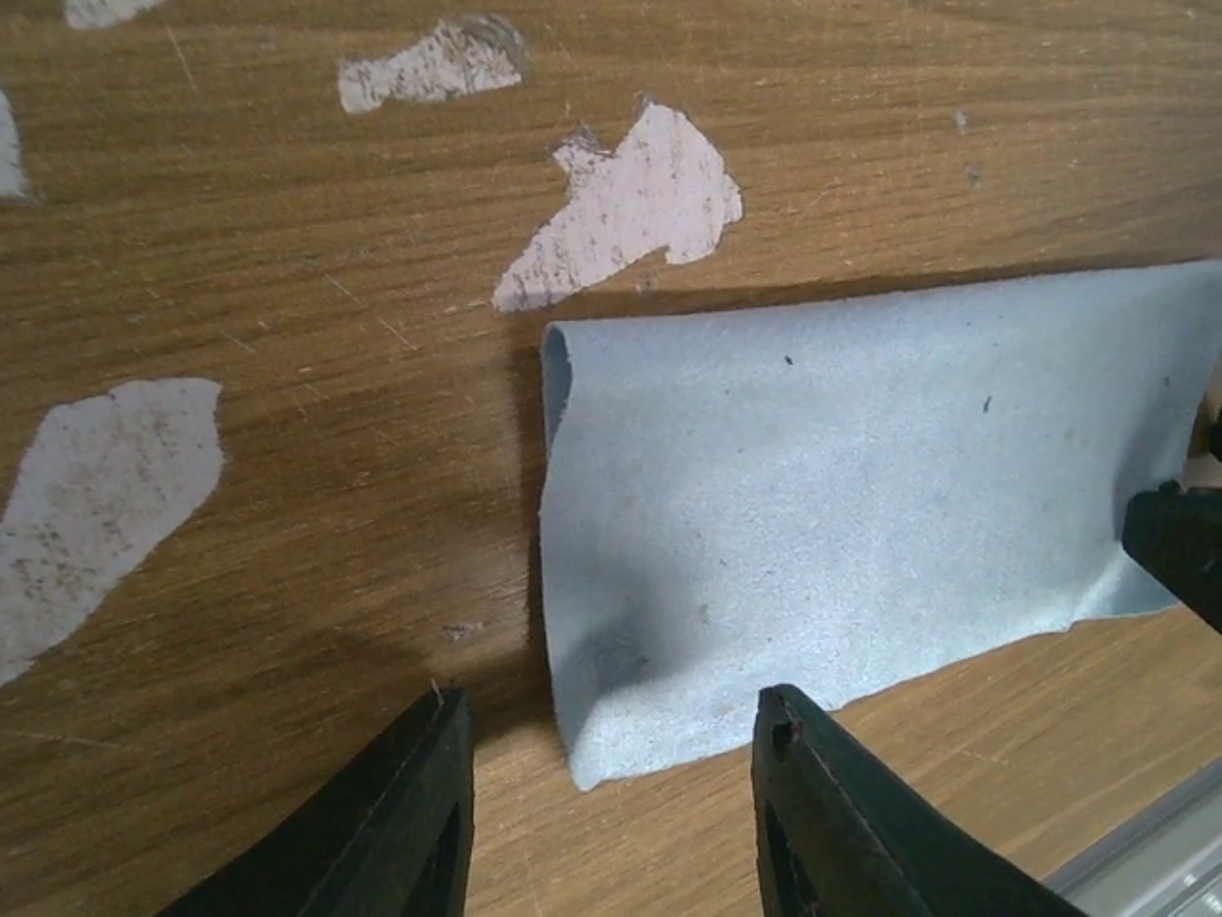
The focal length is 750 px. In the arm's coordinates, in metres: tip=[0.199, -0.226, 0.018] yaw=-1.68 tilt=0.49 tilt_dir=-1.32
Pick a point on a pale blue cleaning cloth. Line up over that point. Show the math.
Pale blue cleaning cloth: pixel (833, 497)
Going straight down, the gripper lands at: (585, 700)
Gap right in the image ≈ 0.041 m
Gap up in the image ≈ 0.024 m
Image right, in the arm's axes = (cos(yaw), sin(yaw)) = (cos(-1.68), sin(-1.68)) = (-0.109, -0.994)
Image up, in the arm's axes = (-sin(yaw), cos(yaw)) = (0.994, -0.109)
Move = gap right · image right + gap up · image up = 0.041 · (-0.109, -0.994) + 0.024 · (0.994, -0.109) = (0.019, -0.043) m
Goal = tip + move = (0.199, -0.226) + (0.019, -0.043) = (0.218, -0.269) m
Distance to move = √(0.019² + (-0.043)²) = 0.047 m
Lined up before moving (within 0.02 m)? 0.047 ≥ 0.02, so no
